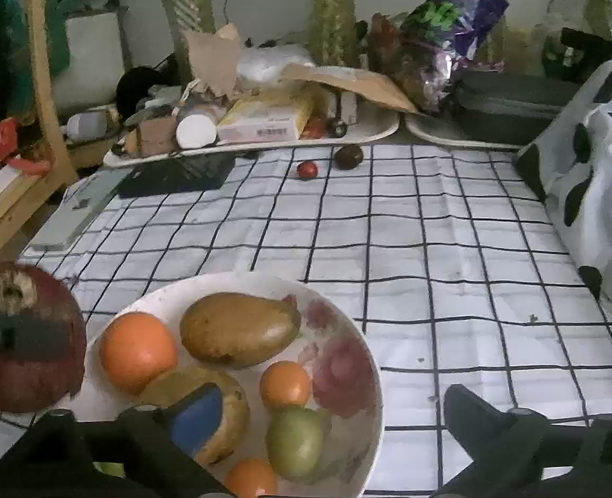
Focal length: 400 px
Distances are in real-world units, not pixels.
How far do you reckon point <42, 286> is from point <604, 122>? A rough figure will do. The distance is about 447 mm.
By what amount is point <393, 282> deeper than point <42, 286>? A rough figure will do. The gap is 137 mm.
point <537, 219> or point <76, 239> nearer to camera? It's point <537, 219>.
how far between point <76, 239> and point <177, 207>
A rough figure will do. approx 131 mm
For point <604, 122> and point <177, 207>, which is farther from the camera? Point <177, 207>, I'd say.
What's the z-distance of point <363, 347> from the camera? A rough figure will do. Around 214 mm.
